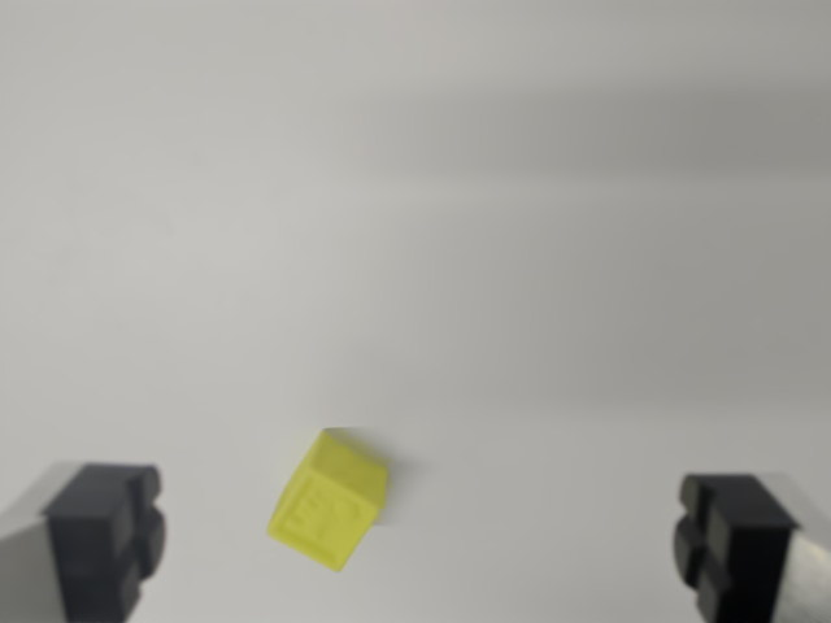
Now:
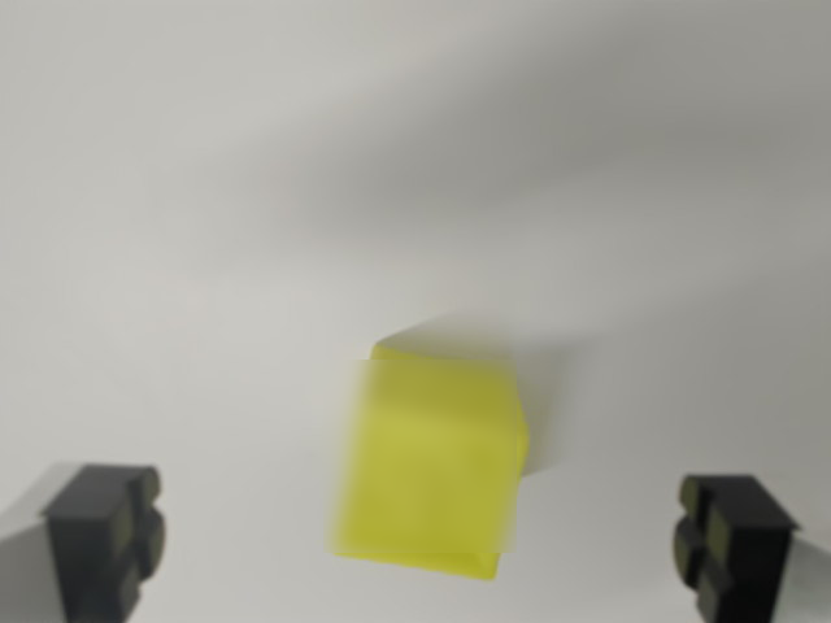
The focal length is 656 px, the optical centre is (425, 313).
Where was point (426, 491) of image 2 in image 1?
[324, 516]
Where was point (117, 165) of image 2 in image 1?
[228, 296]
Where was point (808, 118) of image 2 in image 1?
[571, 398]
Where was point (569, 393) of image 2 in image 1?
[414, 488]
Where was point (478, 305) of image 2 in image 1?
[384, 428]
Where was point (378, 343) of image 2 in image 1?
[324, 429]
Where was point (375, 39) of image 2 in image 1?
[380, 287]
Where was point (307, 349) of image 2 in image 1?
[287, 418]
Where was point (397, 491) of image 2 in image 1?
[310, 511]
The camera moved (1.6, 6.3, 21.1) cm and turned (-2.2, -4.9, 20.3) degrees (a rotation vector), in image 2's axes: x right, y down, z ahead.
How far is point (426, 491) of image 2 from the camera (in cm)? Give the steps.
Match in image 1: (324, 516)
Lens distortion: small
With the camera's turn undone = (324, 516) rotated by (2.2, 4.9, -20.3) degrees = (451, 501)
Shift in x = 451 - 426 = 25 px
Pixels from centre = 451 - 425 = 26 px
Depth = (focal length * move right - pixels from centre * move ahead) / shift = (656 * 1.6 - 26 * 21.1) / 25 = (1049.6 - 548.6) / 25 = 501 / 25 = 20.0 cm
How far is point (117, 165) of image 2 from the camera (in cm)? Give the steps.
Match in image 1: (228, 296)
Lens distortion: small
With the camera's turn undone = (228, 296) rotated by (2.2, 4.9, -20.3) degrees = (288, 330)
Shift in x = 288 - 117 = 171 px
Pixels from centre = 288 - 425 = -137 px
Depth = (focal length * move right - pixels from centre * move ahead) / shift = (656 * 1.6 - (-137) * 21.1) / 171 = (1049.6 - (-2890.7)) / 171 = 3940.3 / 171 = 23.0 cm
